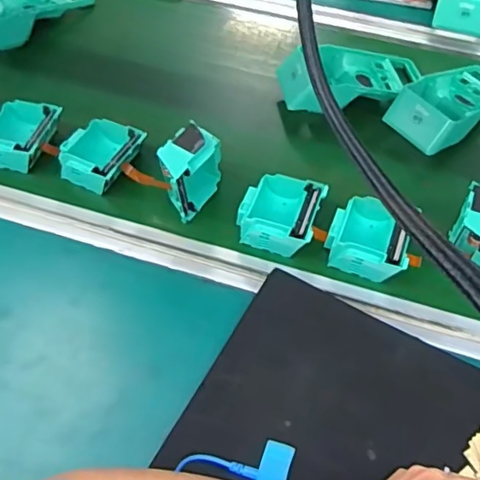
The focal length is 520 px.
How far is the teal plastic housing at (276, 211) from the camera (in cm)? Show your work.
Opposite edges: (290, 176), (267, 253)
Physical span: about 8.2 cm
Apparent span = sqrt((290 - 267)^2 + (253 - 176)^2) = 80 px
Distance = focal length * physical span / apparent span = 520 * 8.2 / 80 = 53.3 cm
